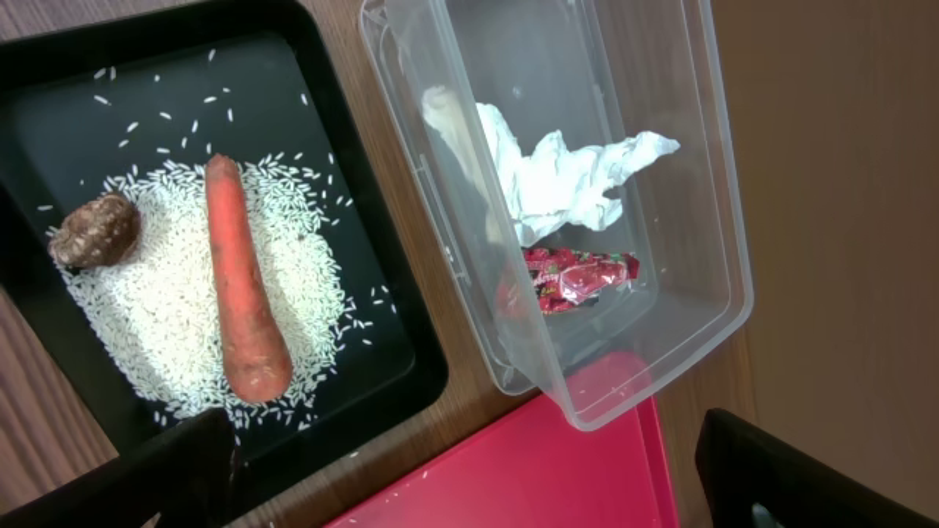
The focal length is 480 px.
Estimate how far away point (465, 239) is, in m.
0.360
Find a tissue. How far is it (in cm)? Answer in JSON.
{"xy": [555, 182], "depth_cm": 33.2}
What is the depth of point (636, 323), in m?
0.437
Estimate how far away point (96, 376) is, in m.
0.258
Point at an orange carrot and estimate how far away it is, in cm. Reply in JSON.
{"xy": [256, 358], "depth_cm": 27.2}
